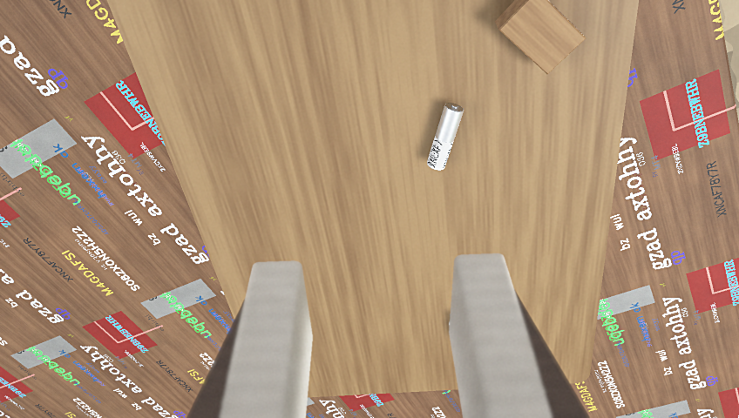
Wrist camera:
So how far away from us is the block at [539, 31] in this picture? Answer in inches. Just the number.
13.9
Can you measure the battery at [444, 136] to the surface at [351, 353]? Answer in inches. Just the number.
10.6
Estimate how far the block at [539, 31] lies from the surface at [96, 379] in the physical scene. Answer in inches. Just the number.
22.5
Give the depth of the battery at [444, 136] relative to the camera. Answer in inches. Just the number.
15.9
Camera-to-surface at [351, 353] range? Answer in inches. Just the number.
22.4
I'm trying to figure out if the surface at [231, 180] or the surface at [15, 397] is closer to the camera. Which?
surface at [231, 180]
